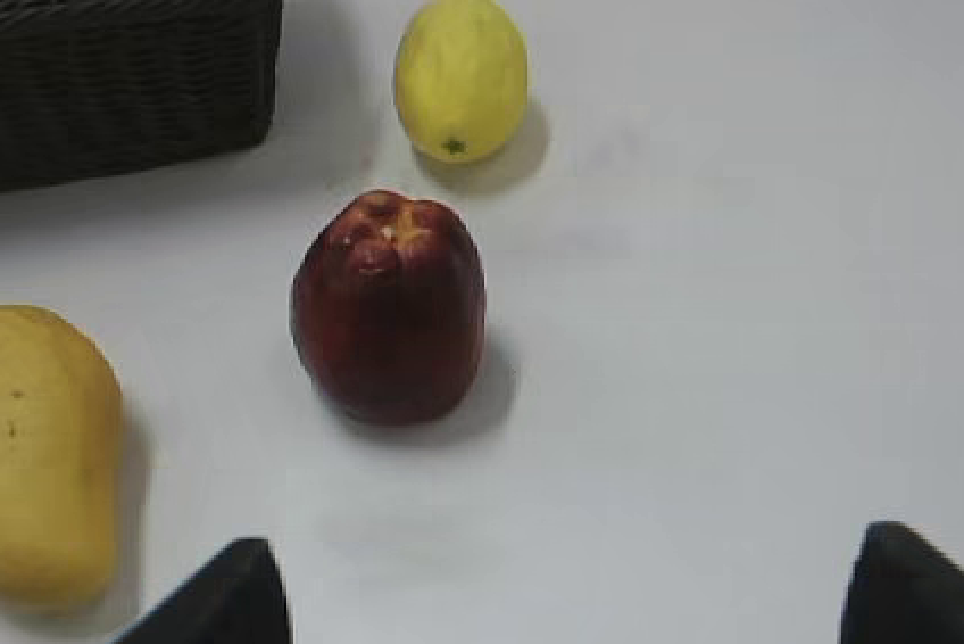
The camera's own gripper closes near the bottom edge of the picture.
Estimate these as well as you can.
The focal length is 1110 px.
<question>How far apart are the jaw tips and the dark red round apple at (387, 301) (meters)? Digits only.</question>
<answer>0.258</answer>
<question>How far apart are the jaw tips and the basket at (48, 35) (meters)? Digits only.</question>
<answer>0.372</answer>
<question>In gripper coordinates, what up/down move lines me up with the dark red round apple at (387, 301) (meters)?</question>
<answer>down: 0.051</answer>
